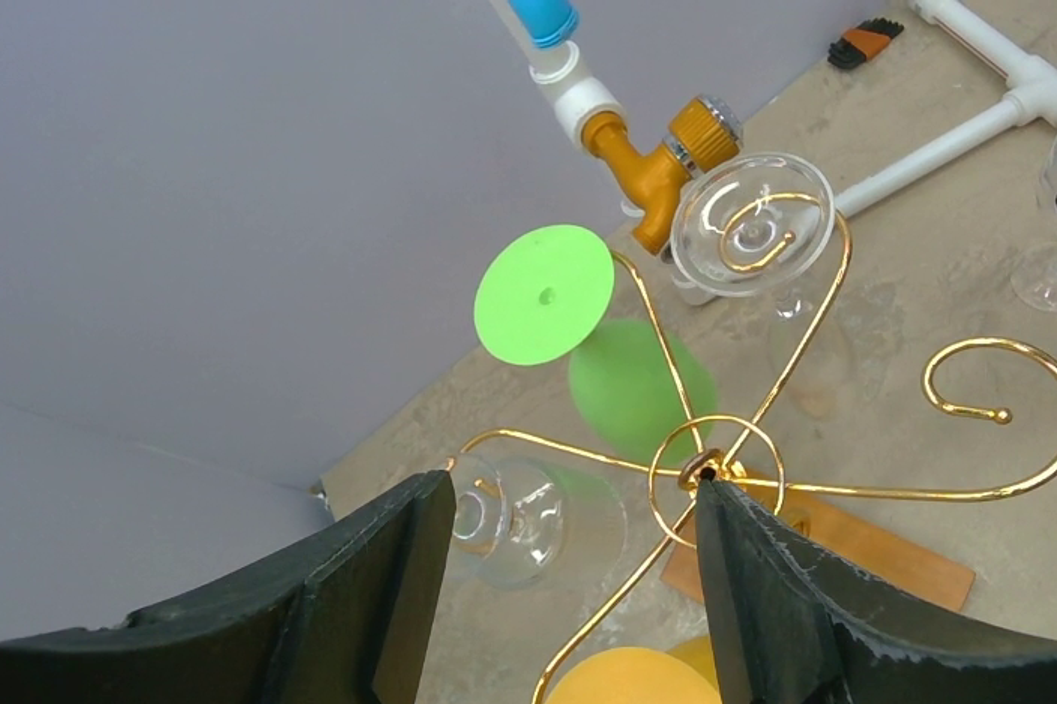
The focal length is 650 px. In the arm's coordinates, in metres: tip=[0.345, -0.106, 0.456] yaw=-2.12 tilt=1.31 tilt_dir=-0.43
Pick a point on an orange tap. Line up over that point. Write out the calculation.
Orange tap: pixel (703, 141)
Going straight down, the gripper lands at: (812, 611)
Gap right in the picture ~ 0.009 m (as if seen from straight overhead; perspective puts the point's pixel left of the landing spot)
Gap up in the picture ~ 0.213 m
Picture right, in the arm's axes = (cos(yaw), sin(yaw)) = (cos(-2.12), sin(-2.12)) = (-0.522, -0.853)
Picture up, in the arm's axes = (-sin(yaw), cos(yaw)) = (0.853, -0.522)
Move = gap right * picture right + gap up * picture up = 0.009 * (-0.522, -0.853) + 0.213 * (0.853, -0.522) = (0.177, -0.119) m
New position = tip + move = (0.345, -0.106) + (0.177, -0.119) = (0.522, -0.225) m
Distance to move = sqrt(0.177**2 + (-0.119)**2) = 0.213 m
Lined up before the move (within 0.02 m)? 0.213 >= 0.02, so no
